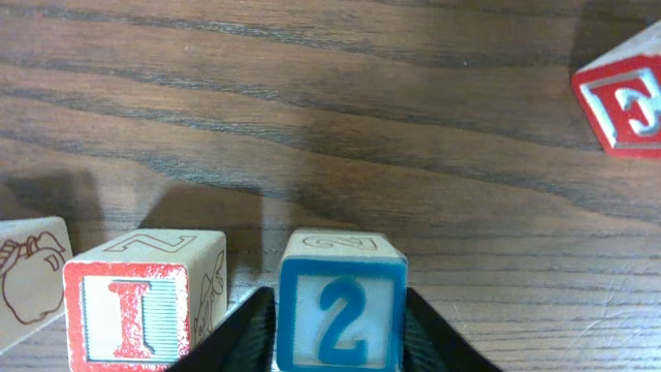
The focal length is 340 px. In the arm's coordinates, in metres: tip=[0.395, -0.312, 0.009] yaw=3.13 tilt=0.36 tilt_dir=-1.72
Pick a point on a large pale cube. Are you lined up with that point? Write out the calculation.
Large pale cube: pixel (35, 244)
Going straight down, the gripper lands at: (330, 305)
Offset right in the picture ≈ -0.085 m
Offset up in the picture ≈ 0.016 m
Picture right, in the arm's axes = (cos(yaw), sin(yaw)) = (cos(3.13), sin(3.13)) = (-1.000, 0.012)
Picture up, in the arm's axes = (-sin(yaw), cos(yaw)) = (-0.012, -1.000)
Move = offset right × picture right + offset up × picture up = -0.085 × (-1.000, 0.012) + 0.016 × (-0.012, -1.000) = (0.085, -0.017) m
Goal = tip + move = (0.395, -0.312) + (0.085, -0.017) = (0.480, -0.329) m
Length of the move = √(0.085² + (-0.017)²) = 0.087 m
Lined up (within 0.02 m)? 0.087 ≥ 0.02, so no
